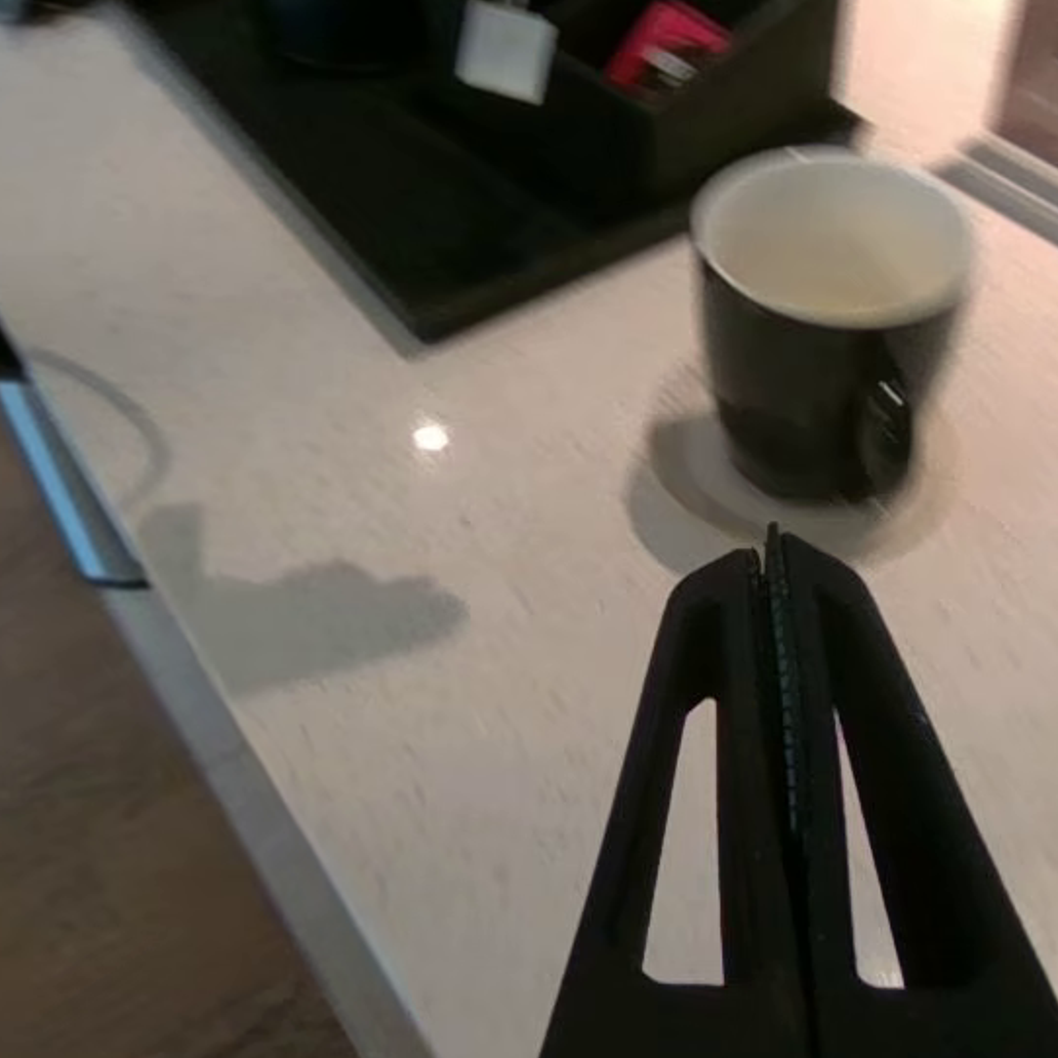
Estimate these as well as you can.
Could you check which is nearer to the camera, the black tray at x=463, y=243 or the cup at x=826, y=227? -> the cup
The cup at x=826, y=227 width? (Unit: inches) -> 3.1in
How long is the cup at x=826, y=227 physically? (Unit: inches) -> 4.7in
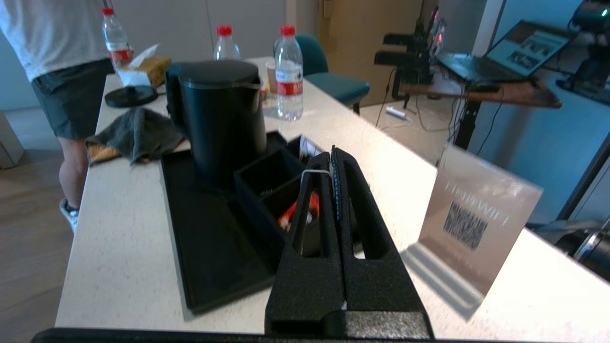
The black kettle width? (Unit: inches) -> 5.7in
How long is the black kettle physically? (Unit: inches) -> 8.3in
